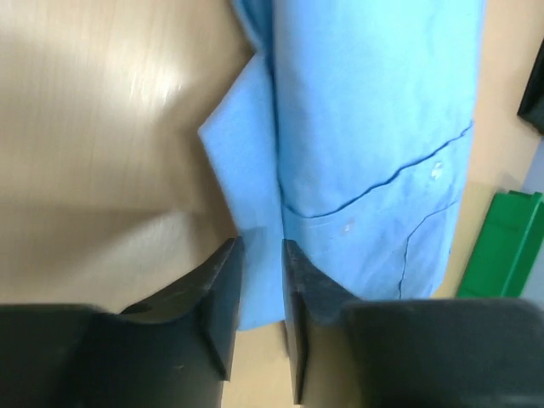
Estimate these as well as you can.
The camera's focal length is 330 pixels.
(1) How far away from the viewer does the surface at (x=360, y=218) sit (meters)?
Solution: ~0.196 m
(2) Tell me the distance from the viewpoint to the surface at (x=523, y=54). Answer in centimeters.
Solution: ~44.7 cm
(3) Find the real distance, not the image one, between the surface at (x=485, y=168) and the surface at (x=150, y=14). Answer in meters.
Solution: ~0.501 m
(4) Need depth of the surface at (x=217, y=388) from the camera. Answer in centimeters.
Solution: ~9.3 cm
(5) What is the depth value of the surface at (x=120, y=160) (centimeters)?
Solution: ~13.7 cm
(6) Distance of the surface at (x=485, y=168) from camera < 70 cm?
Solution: yes
